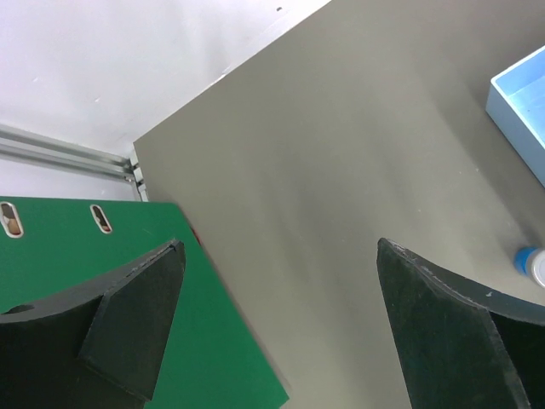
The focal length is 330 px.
1. Let me check the distance from the green folder at pixel (222, 342) to the point at (461, 151).
About 31.1 cm, straight-line.
2. What distance is there between the point at (145, 13) and the point at (124, 96)?
Best guess: 12.3 cm.
3. How far is the point at (172, 333) located from the point at (98, 72)?
29.5 cm or so.
4. Is the point at (145, 13) more distant from the camera than 50 cm? True or false?
False
5. Check whether the distance from the camera to the green folder at pixel (222, 342) is below 18 cm. True or false?
False
6. How far is the point at (140, 337) from me, looking through this camera?
The depth is 10.4 cm.
7. Tell me the distance from the viewpoint to the point at (461, 151).
32.4 cm.
8. Could you estimate how far the point at (124, 96) is from the camera?
Around 41.9 cm.
